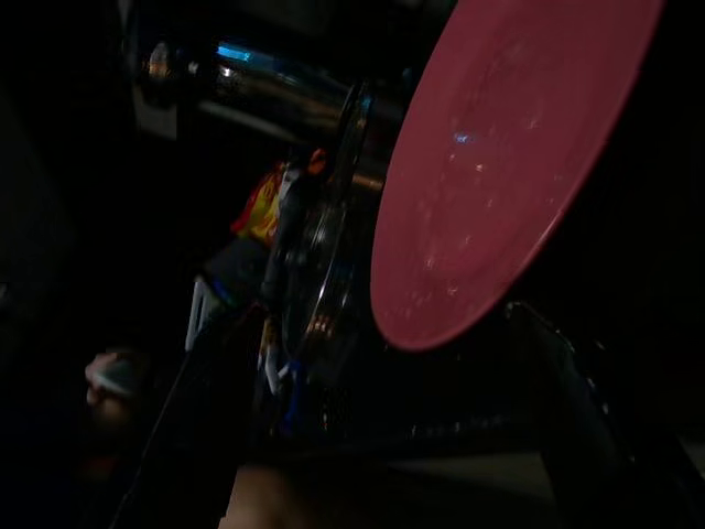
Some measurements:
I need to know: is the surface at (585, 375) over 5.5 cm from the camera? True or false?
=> true
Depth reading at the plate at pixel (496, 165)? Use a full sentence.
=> Along the camera's viewing axis, the plate at pixel (496, 165) is 21.3 cm out.
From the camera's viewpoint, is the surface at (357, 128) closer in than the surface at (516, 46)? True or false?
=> false
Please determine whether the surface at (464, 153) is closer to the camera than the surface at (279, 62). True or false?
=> true
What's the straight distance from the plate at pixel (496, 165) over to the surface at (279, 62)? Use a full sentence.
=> A straight line from the plate at pixel (496, 165) to the surface at (279, 62) would be 31.2 cm long.
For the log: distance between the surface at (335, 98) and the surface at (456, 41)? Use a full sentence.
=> A string stretched from the surface at (335, 98) to the surface at (456, 41) would measure 21.0 cm.
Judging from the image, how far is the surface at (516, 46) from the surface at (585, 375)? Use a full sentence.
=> The 3D distance between the surface at (516, 46) and the surface at (585, 375) comes to 19.5 cm.
